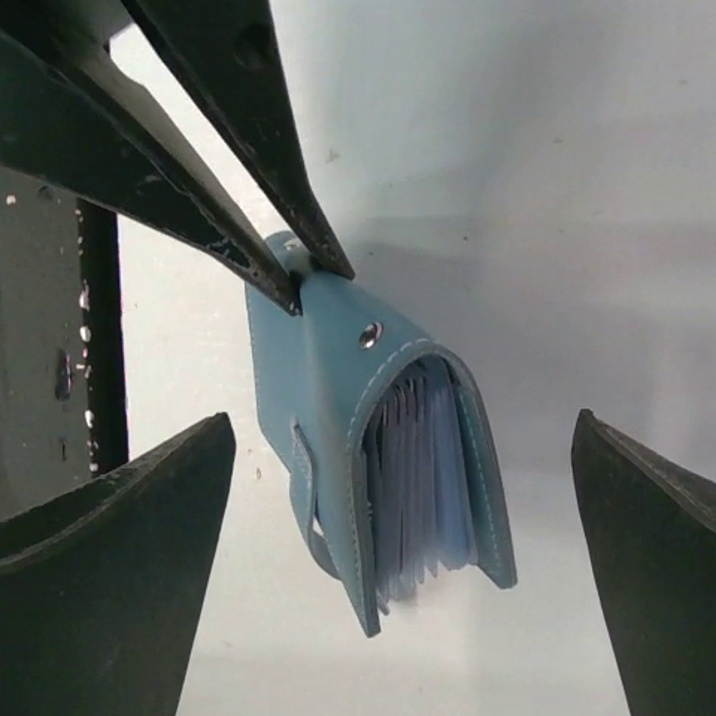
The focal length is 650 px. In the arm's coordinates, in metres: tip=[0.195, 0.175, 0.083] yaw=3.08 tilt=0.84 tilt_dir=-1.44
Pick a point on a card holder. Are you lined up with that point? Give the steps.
Card holder: pixel (372, 416)
Spot straight below the gripper: (399, 431)
Error right in the image: about -0.003 m
Error up in the image: about 0.006 m
Image right, in the arm's axes = (cos(yaw), sin(yaw)) = (cos(3.08), sin(3.08)) = (-0.998, 0.062)
Image up, in the arm's axes = (-sin(yaw), cos(yaw)) = (-0.062, -0.998)
Move = error right * image right + error up * image up = -0.003 * (-0.998, 0.062) + 0.006 * (-0.062, -0.998) = (0.003, -0.006) m
Target = tip + move = (0.195, 0.175) + (0.003, -0.006) = (0.198, 0.169) m
Distance to move = sqrt(0.003^2 + (-0.006)^2) = 0.007 m
Lined up (within 0.02 m)? 0.007 < 0.02, so yes
